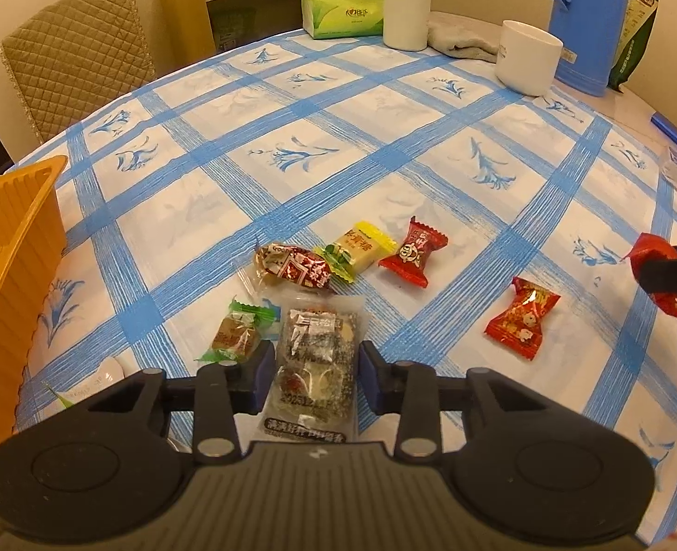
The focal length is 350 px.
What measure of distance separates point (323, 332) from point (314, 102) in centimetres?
26.5

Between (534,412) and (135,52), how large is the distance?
3.788ft

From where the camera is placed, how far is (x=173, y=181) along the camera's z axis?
0.854 feet

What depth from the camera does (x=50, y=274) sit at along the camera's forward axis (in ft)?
0.650

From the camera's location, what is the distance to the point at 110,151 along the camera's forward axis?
11.75 inches

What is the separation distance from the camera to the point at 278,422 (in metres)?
0.135

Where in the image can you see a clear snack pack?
(315, 365)

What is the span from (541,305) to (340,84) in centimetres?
31.3

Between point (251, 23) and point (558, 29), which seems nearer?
point (558, 29)

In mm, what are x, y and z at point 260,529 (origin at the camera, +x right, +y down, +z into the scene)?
(-11, 38, 41)

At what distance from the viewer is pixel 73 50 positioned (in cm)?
59.3

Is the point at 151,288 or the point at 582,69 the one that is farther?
the point at 582,69

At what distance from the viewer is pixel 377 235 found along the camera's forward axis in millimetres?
214

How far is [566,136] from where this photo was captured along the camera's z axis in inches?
12.06

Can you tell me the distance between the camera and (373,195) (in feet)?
0.806

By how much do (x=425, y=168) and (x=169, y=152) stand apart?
23.2cm

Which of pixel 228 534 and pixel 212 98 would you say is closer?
pixel 228 534

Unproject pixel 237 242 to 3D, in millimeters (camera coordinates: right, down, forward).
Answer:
(-67, -22, 222)
